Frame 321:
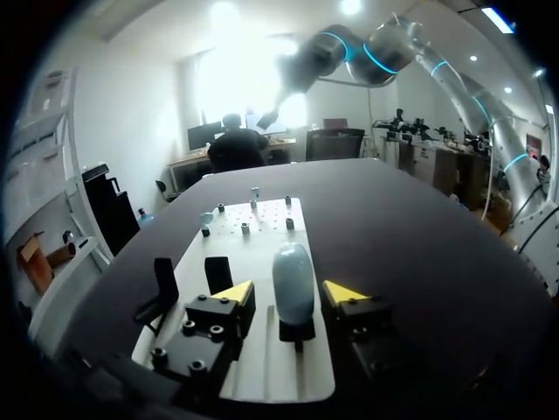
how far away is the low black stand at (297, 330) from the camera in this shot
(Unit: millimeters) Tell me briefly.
Roughly 91 mm from the viewpoint.
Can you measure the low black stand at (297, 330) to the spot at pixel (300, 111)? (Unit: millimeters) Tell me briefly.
Around 2722 mm.
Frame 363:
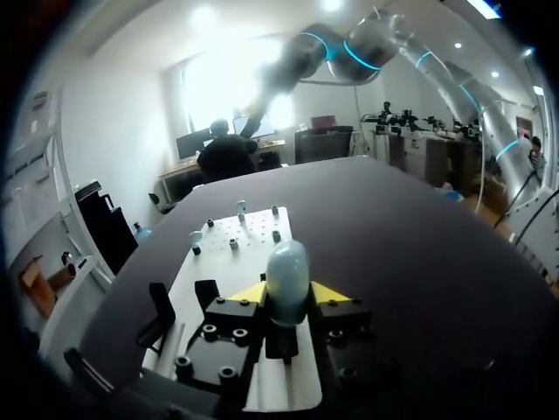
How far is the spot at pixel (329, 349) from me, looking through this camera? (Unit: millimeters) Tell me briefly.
Depth: 56 mm.
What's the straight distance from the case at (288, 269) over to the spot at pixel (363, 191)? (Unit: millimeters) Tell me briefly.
Around 311 mm, point to point.
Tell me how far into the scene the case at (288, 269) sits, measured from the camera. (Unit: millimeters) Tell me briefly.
About 93 mm.
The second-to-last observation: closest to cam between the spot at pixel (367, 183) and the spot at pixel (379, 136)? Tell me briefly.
Should be the spot at pixel (367, 183).
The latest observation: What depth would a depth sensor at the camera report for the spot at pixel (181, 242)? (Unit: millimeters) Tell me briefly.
About 292 mm from the camera.
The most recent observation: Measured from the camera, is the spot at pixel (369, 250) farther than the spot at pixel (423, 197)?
Nope
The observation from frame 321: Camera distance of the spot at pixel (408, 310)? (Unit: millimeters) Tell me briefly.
Somewhere near 113 mm.
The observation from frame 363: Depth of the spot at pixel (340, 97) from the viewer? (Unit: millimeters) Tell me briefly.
Maybe 2260 mm.
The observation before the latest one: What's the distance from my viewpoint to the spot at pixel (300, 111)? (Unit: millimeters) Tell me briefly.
Somewhere near 2336 mm.
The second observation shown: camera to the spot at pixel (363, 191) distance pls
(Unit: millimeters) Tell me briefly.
352 mm from the camera.
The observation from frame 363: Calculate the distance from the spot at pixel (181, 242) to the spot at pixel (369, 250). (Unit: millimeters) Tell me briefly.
approx 306 mm
